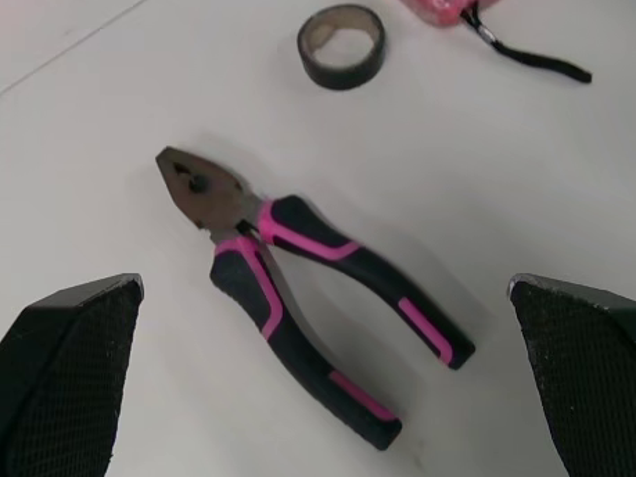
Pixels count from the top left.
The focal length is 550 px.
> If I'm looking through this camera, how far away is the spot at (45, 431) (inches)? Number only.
2.4
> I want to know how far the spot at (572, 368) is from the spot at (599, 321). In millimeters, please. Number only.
10
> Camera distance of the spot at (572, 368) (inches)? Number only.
3.4
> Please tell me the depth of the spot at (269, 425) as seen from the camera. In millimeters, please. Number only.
197
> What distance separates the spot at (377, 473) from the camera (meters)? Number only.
0.188
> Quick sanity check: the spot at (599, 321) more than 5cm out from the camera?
yes
